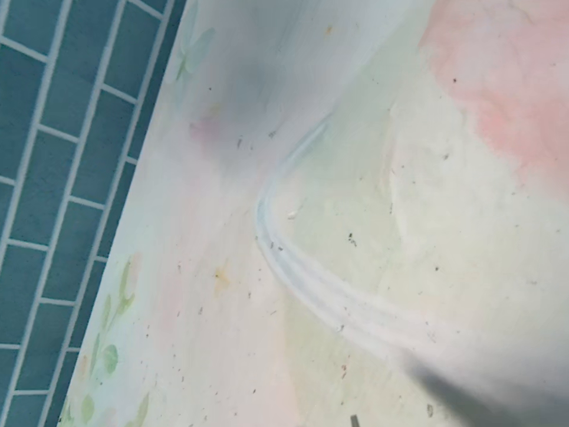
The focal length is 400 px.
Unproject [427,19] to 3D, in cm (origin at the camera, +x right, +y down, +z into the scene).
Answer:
(5.7, -7.1, 16.1)

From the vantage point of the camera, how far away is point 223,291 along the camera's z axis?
0.827 feet

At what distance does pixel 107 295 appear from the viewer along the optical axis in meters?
0.486

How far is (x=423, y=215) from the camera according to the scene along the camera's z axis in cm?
13.5

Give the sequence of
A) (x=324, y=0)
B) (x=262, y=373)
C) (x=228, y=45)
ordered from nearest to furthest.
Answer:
(x=262, y=373) → (x=324, y=0) → (x=228, y=45)

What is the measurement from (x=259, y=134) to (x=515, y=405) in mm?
210

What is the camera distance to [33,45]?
49.9 centimetres

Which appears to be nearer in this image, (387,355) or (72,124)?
(387,355)

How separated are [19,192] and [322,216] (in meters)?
0.451

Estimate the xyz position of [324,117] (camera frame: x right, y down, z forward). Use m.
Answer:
(0.022, -0.043, 0.207)

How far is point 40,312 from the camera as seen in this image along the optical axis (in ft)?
1.858

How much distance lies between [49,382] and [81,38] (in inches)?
15.79

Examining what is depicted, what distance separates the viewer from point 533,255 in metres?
0.097

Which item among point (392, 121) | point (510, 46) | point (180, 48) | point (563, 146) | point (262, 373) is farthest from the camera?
point (180, 48)

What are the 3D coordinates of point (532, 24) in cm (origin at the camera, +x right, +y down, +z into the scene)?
(7.7, -5.5, 12.0)

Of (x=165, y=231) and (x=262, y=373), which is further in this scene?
(x=165, y=231)

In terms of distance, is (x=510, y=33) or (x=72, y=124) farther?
(x=72, y=124)

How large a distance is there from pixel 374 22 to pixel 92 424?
42.1cm

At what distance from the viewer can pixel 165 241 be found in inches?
14.28

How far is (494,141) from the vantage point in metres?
0.119

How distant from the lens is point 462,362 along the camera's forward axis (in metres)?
0.106

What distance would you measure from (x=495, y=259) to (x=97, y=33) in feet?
1.681

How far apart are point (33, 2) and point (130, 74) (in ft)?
0.295
